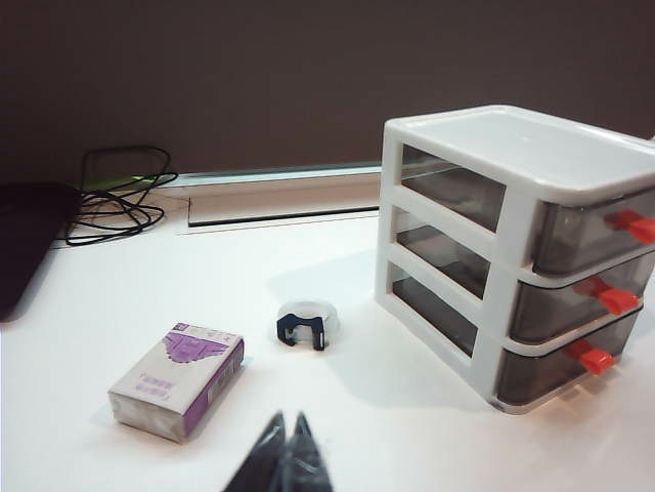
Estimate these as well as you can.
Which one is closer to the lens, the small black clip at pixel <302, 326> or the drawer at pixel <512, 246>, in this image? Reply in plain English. Pretty sure it's the drawer.
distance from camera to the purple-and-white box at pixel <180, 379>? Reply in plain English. Maybe 29.2 cm.
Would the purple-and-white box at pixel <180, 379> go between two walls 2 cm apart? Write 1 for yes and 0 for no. 0
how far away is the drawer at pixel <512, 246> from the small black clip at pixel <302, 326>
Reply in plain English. roughly 16.9 cm
